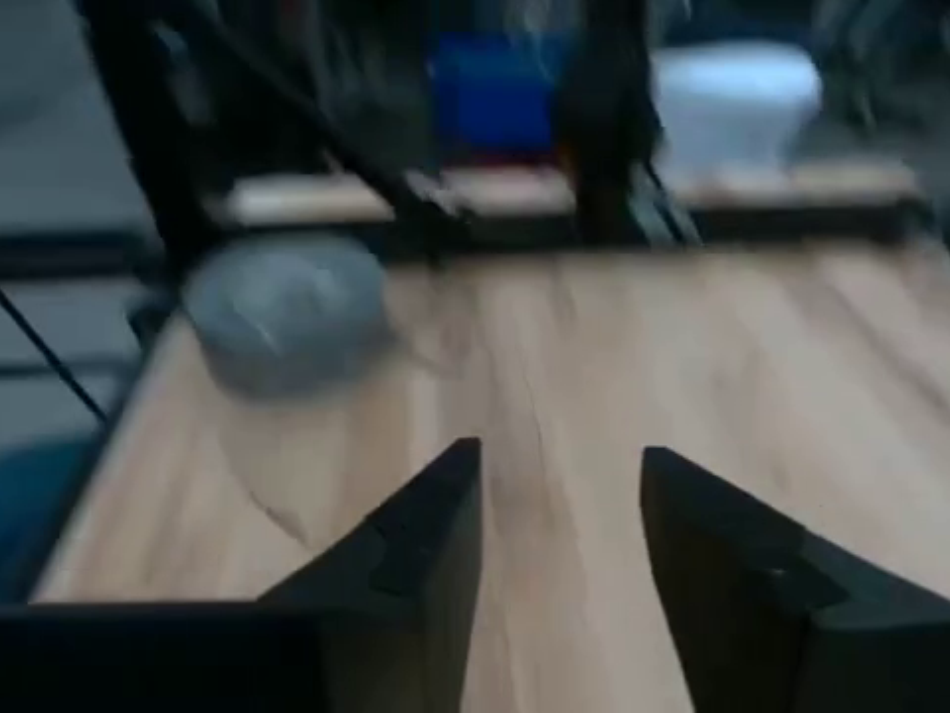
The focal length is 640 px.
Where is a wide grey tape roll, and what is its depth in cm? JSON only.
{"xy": [285, 296], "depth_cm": 47.4}
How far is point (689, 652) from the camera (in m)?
0.09
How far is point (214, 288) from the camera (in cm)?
44.3
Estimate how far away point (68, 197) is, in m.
2.32
